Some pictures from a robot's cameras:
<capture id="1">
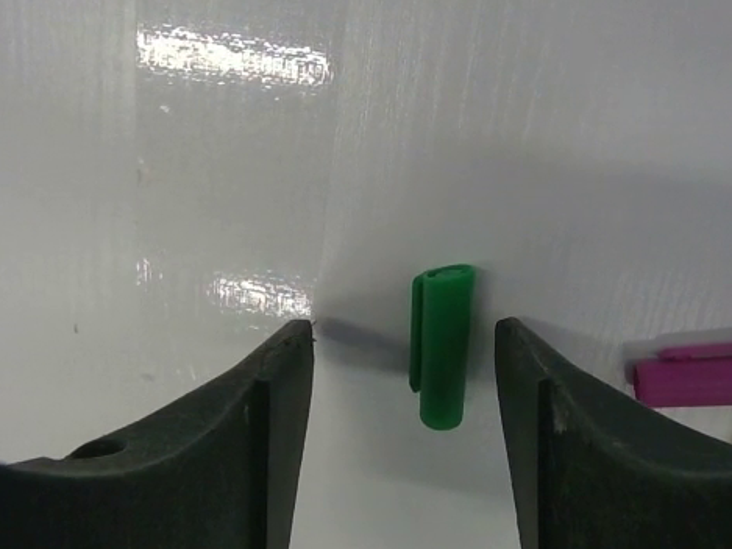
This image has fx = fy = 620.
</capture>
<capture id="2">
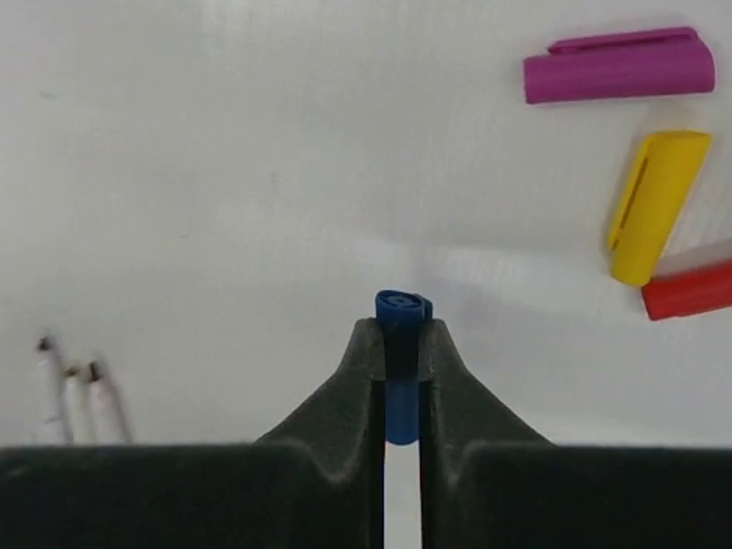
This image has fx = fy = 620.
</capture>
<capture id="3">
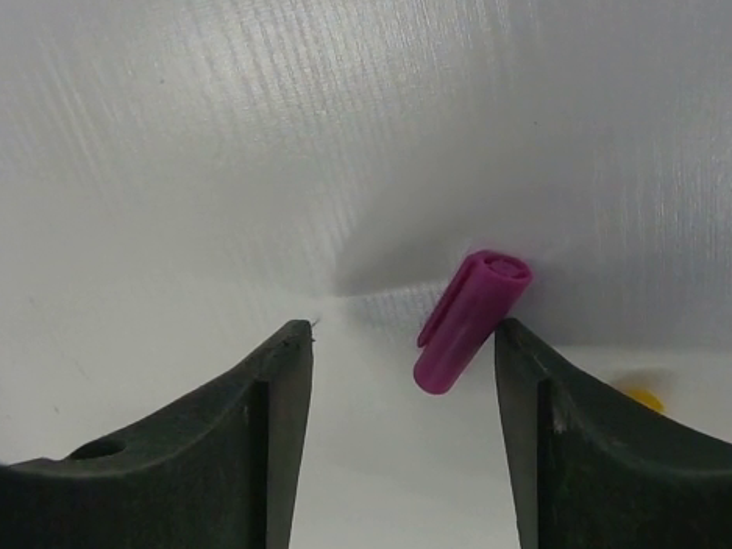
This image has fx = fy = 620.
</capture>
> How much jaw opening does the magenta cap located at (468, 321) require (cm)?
Roughly 1.4 centimeters
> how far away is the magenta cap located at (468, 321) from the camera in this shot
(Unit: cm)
Roughly 14.2 centimeters
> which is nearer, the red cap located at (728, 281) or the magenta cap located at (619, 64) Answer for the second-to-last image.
The magenta cap
